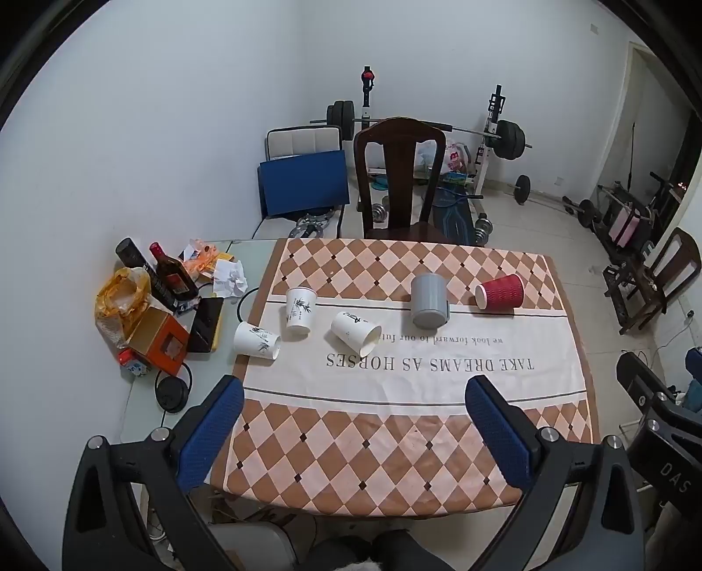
Quick one: the wooden chair located at (399,176) or the red ribbed paper cup located at (501,291), which is farther out from the camera?
Answer:
the wooden chair
Give me the difference in range between the orange box located at (159,341) and the surface at (486,475), the first being farther.
Answer:
8.5 cm
Does the camera see the surface at (342,122) at a greater distance than the surface at (485,182)? Reply YES or NO.
Answer:
NO
Determine whether the phone located at (205,324) is positioned at a distance of less than 20 cm from the camera. Reply YES or NO.
Answer:
NO
How much is the distance from the checked tablecloth located at (395,457) to the wooden chair located at (399,176)?
Answer:
110.6 cm
